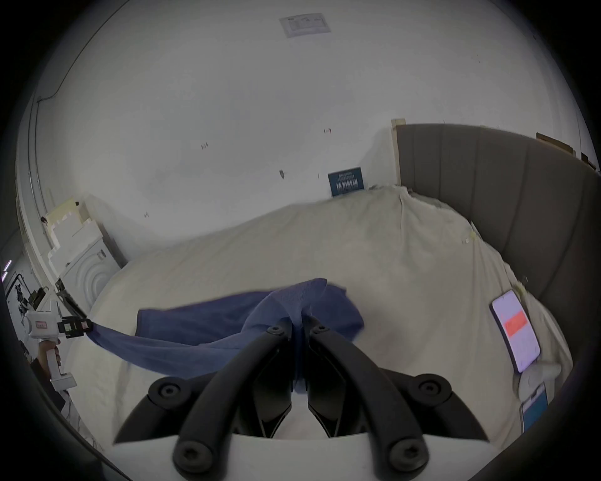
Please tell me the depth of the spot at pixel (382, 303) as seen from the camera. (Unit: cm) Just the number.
30.4
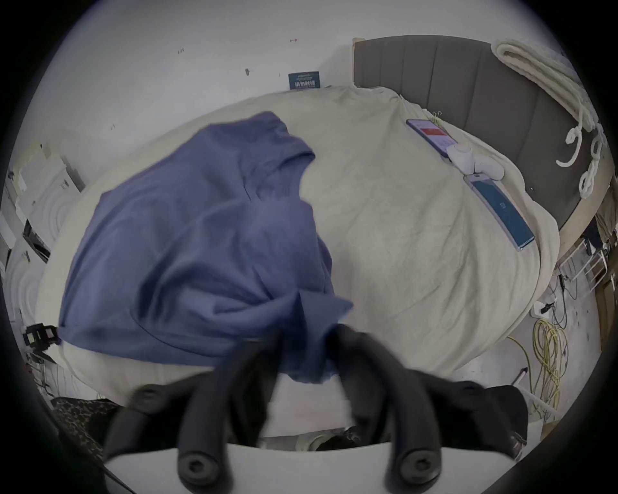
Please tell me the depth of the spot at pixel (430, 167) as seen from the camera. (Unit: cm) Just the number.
23.1
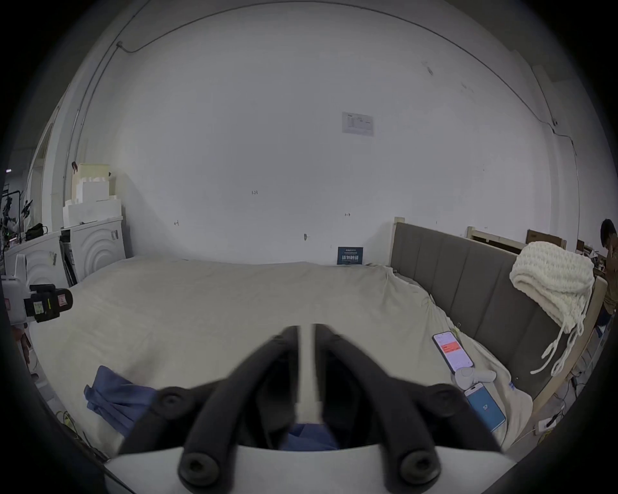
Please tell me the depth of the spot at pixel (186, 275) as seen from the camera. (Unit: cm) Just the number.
86.0
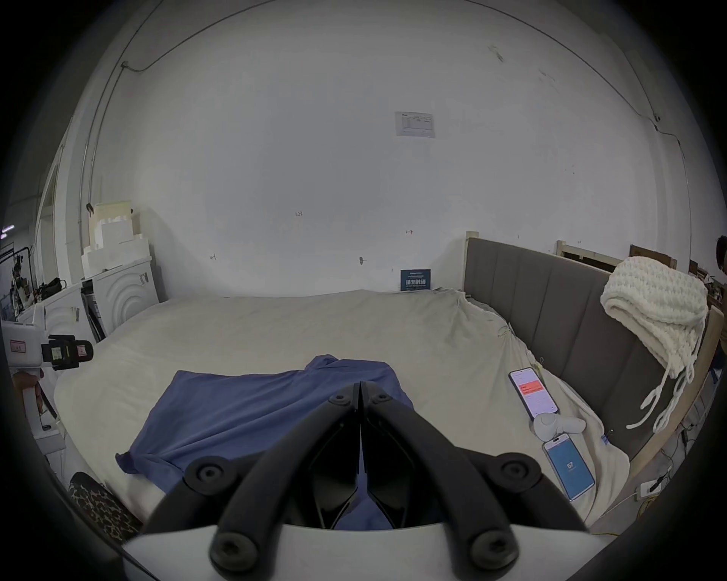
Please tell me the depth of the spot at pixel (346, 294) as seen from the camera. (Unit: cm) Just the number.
117.6
